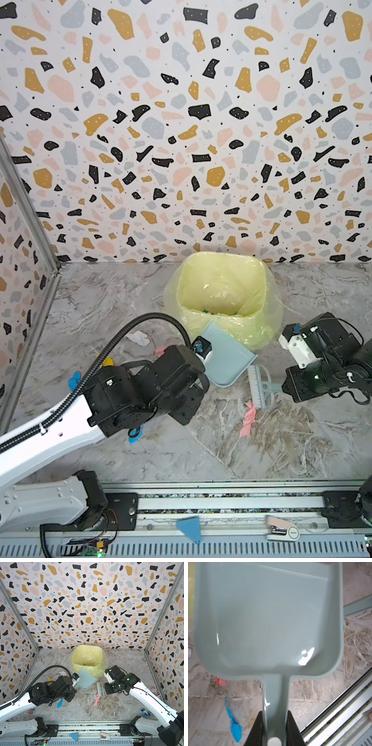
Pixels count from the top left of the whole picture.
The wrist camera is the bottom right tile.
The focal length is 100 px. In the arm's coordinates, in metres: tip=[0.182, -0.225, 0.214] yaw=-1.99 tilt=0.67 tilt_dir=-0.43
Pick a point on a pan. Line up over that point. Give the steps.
Pan: pixel (268, 617)
Going straight down, the gripper lands at: (272, 719)
Gap right in the image ≈ -0.004 m
Gap up in the image ≈ 0.088 m
Image right, in the arm's axes = (cos(yaw), sin(yaw)) = (cos(-1.99), sin(-1.99)) = (-0.407, -0.913)
Image up, in the arm's axes = (-sin(yaw), cos(yaw)) = (0.913, -0.407)
Move = gap right × image right + gap up × image up = -0.004 × (-0.407, -0.913) + 0.088 × (0.913, -0.407) = (0.082, -0.032) m
Target = tip + move = (0.182, -0.225) + (0.082, -0.032) = (0.264, -0.257) m
Length of the move = √(0.082² + (-0.032)²) = 0.088 m
Lined up already (within 0.02 m)? 0.088 ≥ 0.02, so no
